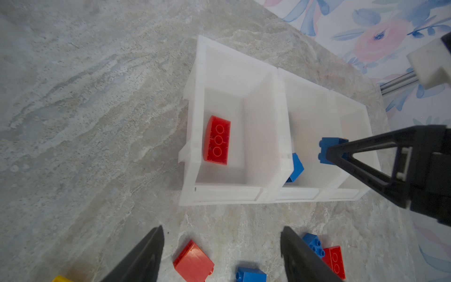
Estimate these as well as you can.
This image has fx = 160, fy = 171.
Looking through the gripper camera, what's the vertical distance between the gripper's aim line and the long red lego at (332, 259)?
In the wrist camera image, the vertical offset of the long red lego at (332, 259) from the gripper's pointing line is 20.1 cm down.
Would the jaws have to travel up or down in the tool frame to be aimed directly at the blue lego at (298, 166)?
To aim directly at the blue lego at (298, 166), the end effector must shift, in its own frame, down.
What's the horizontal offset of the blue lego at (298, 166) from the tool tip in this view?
The left-right offset of the blue lego at (298, 166) with respect to the end effector is 13.2 cm right.
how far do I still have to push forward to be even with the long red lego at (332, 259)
The long red lego at (332, 259) lies ahead of the gripper tips, along the gripper axis, by 9.8 cm.
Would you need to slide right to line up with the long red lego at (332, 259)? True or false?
true
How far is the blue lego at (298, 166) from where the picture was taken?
Measured from the camera, the blue lego at (298, 166) is 27.0 cm away.
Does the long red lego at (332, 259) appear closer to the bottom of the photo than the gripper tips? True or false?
True.
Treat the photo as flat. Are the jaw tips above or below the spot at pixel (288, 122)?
In the photo, the jaw tips are below the spot at pixel (288, 122).
